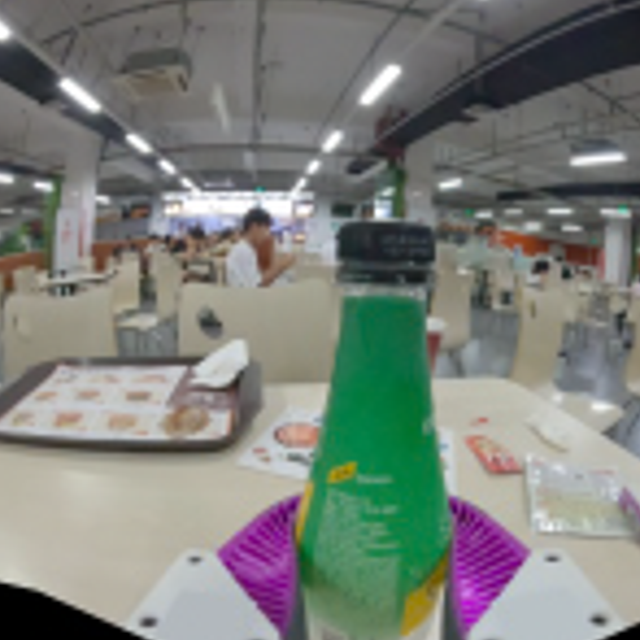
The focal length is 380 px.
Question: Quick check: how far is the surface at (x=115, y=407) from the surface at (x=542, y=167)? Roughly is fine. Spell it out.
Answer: six hundred seventy-two centimetres

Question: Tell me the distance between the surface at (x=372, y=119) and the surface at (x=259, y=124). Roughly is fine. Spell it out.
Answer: one hundred seventy-four centimetres

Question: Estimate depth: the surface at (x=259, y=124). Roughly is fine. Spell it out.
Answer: five hundred thirty-seven centimetres

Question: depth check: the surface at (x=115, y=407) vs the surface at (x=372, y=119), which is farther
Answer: the surface at (x=372, y=119)

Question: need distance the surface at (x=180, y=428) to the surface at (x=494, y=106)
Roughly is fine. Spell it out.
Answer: four hundred one centimetres

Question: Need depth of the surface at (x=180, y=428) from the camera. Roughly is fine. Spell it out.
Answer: forty centimetres

